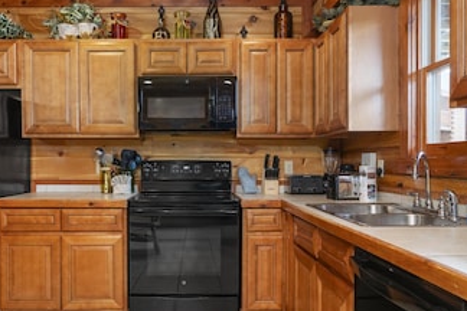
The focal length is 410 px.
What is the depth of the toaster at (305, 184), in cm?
312.9
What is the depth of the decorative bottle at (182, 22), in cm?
323.6
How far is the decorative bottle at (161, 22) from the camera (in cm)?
323.6
